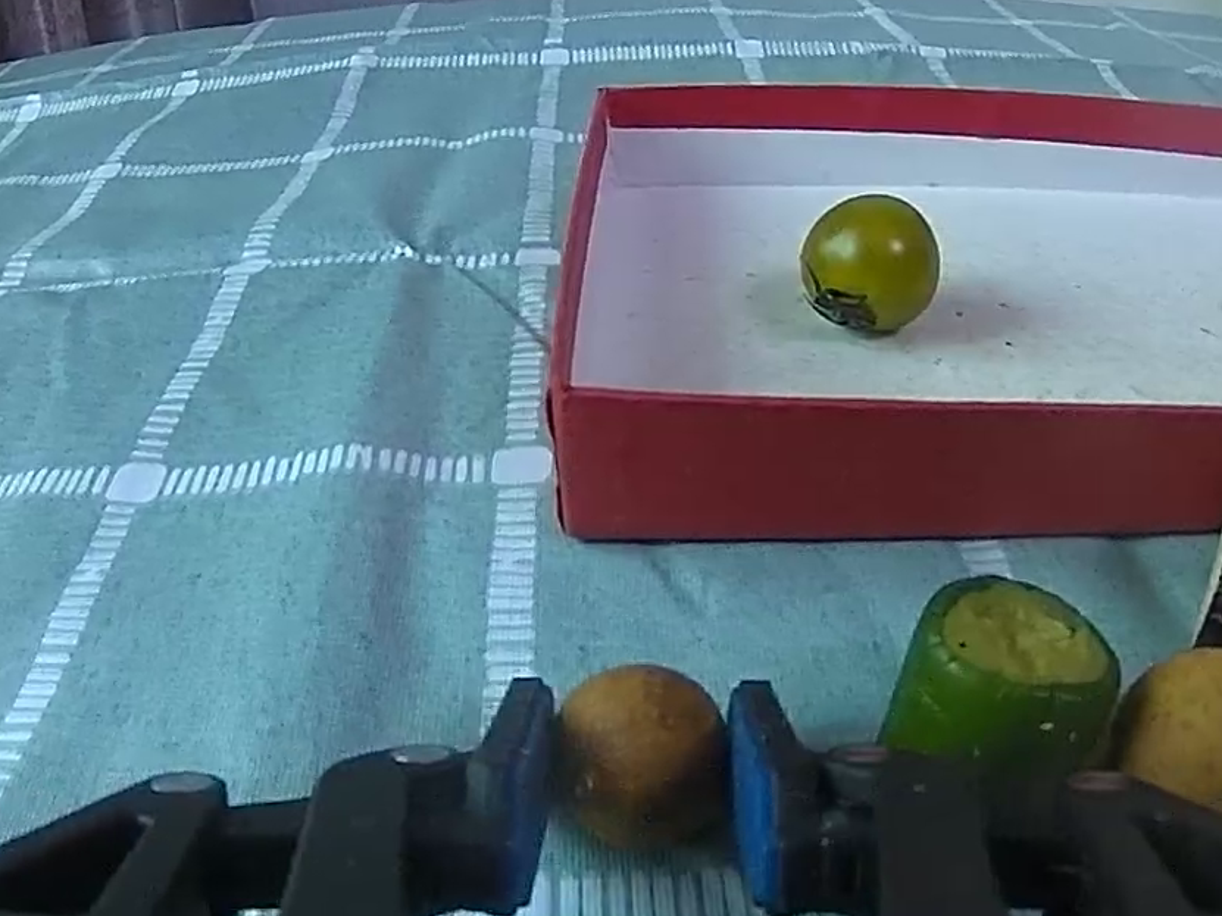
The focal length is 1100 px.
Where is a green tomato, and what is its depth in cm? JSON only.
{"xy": [869, 256], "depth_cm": 26.0}
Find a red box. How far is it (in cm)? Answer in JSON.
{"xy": [1172, 309], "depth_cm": 29.2}
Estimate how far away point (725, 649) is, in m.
0.192
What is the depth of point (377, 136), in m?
0.415
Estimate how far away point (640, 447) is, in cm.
19.9
